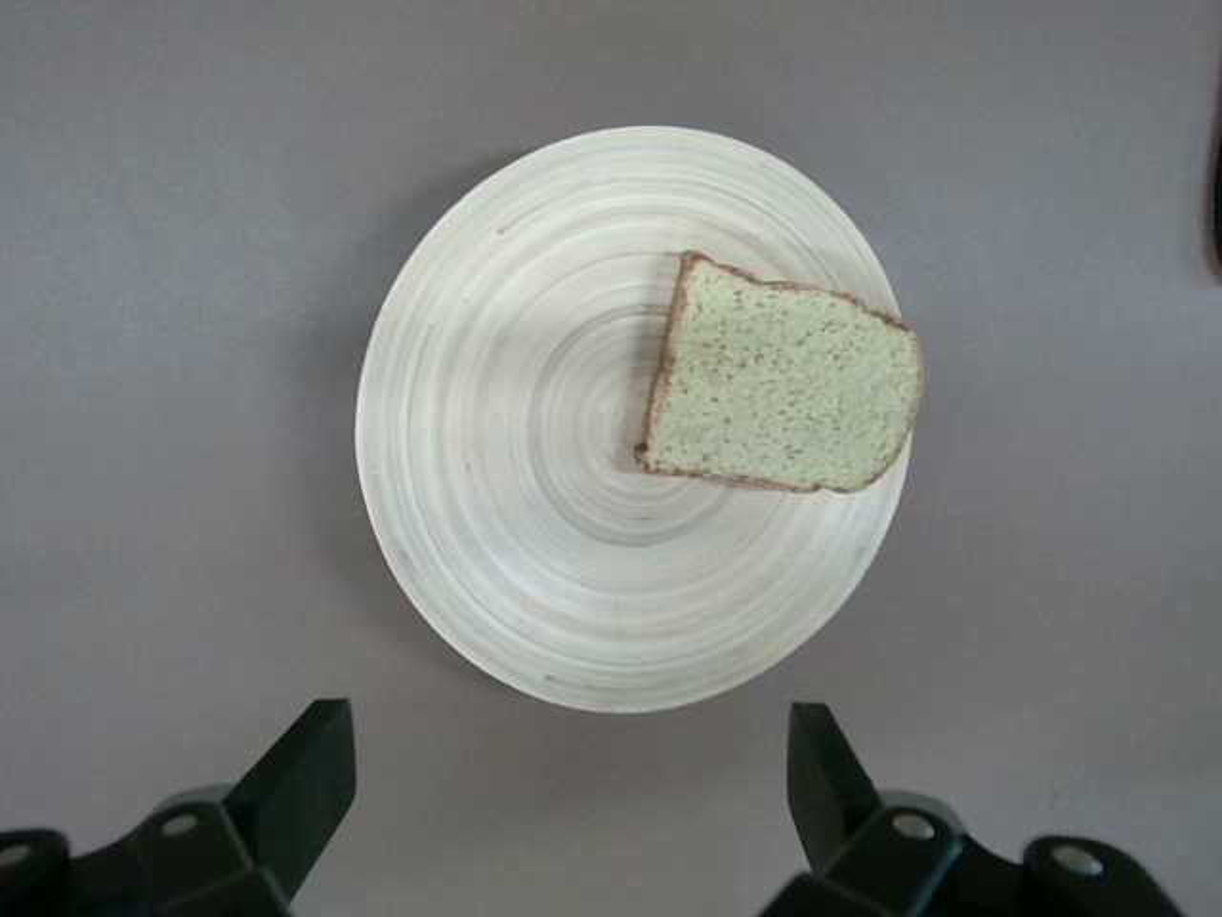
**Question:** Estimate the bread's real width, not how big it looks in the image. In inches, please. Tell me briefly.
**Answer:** Just about 5.6 inches.

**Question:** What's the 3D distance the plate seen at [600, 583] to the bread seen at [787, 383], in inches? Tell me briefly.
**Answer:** Approximately 5.9 inches.

